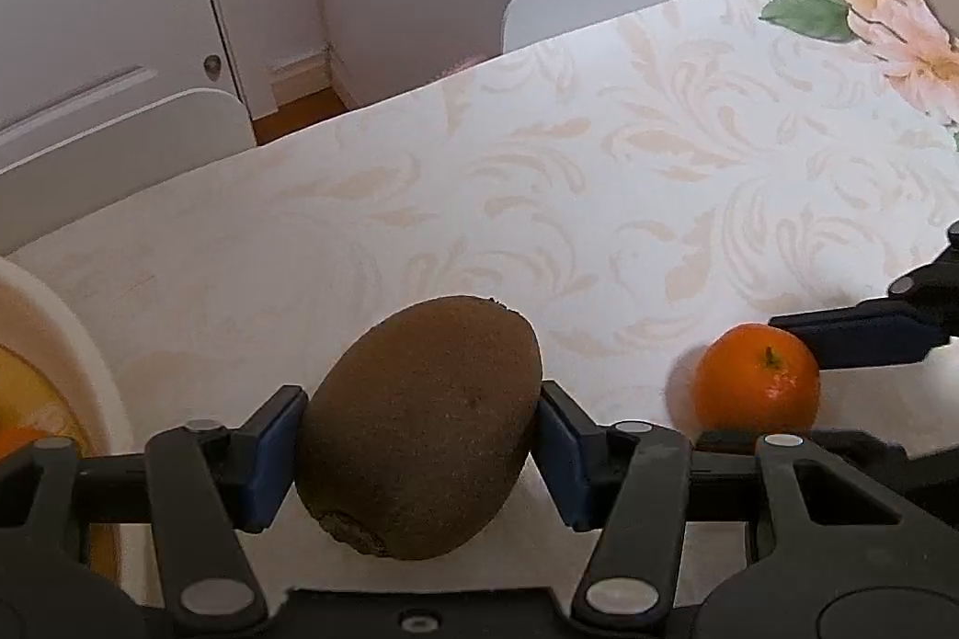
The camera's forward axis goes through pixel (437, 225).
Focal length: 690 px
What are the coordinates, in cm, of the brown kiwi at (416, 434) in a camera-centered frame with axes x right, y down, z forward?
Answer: (-0.1, 3.6, 12.6)
